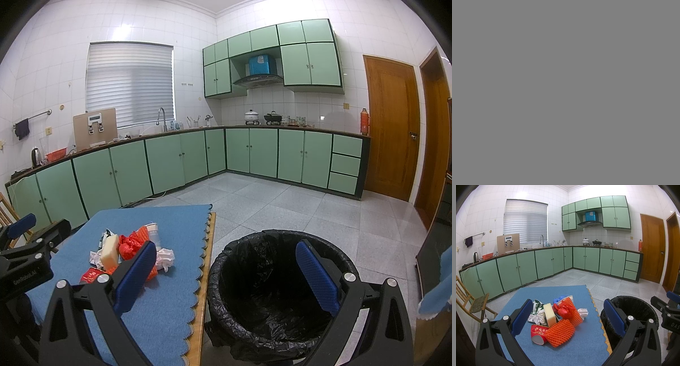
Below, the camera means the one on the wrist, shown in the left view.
### Does the black liner near (282,298) or pixel (129,134) sit farther from the camera?
pixel (129,134)

### Estimate the true distance between the black liner near (282,298) and pixel (269,185). (in metres) Number only.
2.02

### distance camera pixel (128,170)
(in metres) Number only.
1.73

### Tell me the distance from the viewpoint to pixel (365,262). (in metres) Number only.
0.86

### How far are pixel (167,268) and pixel (139,206) from each other in metres? Number only.
1.77

### I need the actual distance from pixel (365,262) to pixel (128,170), not the on-screen one. (in metres) Number only.
2.38

